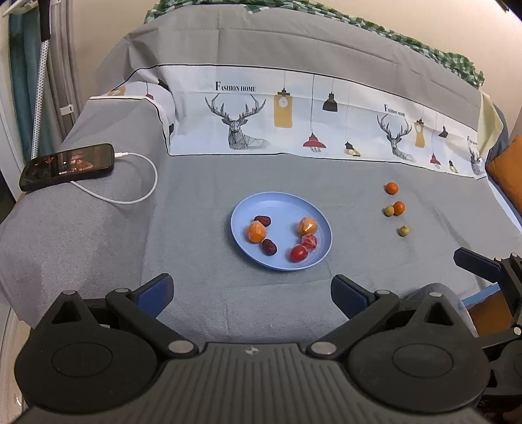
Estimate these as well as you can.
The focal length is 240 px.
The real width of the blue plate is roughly 19.7cm.
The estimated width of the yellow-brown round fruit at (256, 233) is 3.5cm.
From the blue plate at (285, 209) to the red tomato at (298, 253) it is 12.7cm.
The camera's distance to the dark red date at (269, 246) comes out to 42.7cm.
